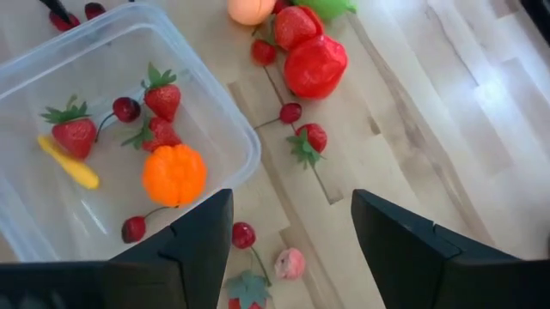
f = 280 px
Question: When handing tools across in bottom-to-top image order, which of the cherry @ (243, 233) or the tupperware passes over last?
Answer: the tupperware

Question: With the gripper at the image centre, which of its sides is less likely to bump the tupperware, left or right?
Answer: right

